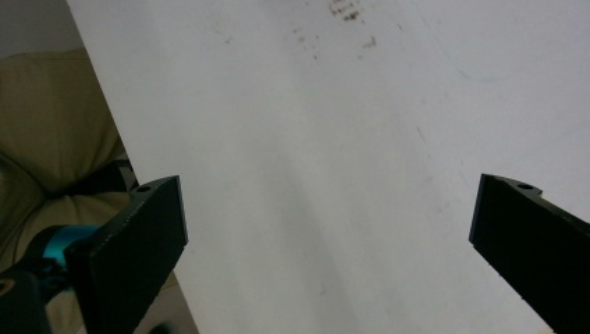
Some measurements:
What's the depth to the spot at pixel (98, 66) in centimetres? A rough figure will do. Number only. 28
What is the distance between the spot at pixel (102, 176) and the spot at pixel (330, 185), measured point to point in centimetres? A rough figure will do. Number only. 41
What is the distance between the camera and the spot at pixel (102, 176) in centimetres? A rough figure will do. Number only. 48
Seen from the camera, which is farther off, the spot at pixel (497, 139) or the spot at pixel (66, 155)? spot at pixel (66, 155)
